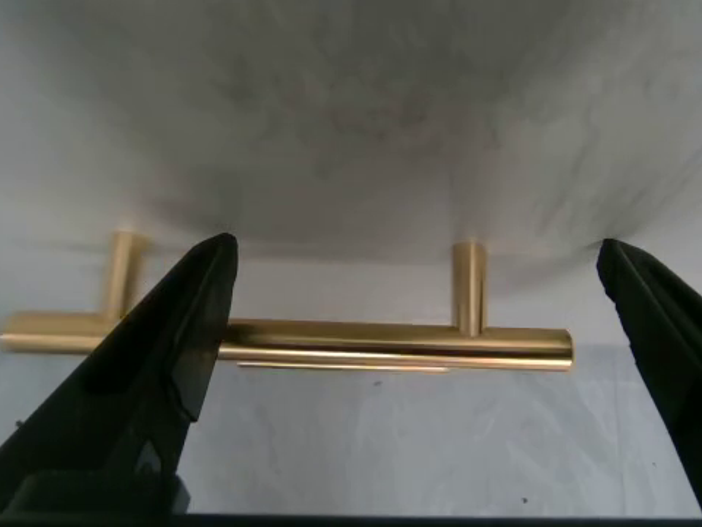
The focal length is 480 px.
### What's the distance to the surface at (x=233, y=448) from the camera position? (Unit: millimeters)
Somewhere near 529mm.

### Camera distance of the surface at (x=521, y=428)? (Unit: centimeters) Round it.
It's about 51cm away.

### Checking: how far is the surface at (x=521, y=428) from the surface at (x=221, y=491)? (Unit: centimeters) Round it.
Straight line: 33cm.

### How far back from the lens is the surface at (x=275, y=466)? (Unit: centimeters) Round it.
Somewhere near 52cm.

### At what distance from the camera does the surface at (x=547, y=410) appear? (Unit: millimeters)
514mm, roughly.

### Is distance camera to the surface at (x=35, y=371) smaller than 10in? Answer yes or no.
no

